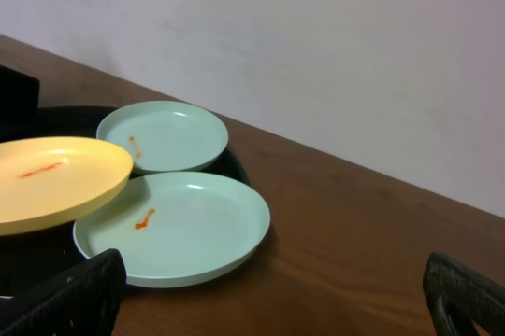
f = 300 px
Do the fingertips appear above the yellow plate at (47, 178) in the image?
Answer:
no
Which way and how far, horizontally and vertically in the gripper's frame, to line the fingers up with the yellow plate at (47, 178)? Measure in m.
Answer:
left: 0.245 and down: 0.077
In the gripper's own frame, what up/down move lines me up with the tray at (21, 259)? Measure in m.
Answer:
down: 0.110
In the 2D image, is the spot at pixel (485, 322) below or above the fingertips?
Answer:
below
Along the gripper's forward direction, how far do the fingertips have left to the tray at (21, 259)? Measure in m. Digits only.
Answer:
0.129
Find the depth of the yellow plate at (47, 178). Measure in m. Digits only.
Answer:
0.327
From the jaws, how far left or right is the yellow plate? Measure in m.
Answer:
left: 0.245
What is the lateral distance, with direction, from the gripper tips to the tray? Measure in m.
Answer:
left: 0.216
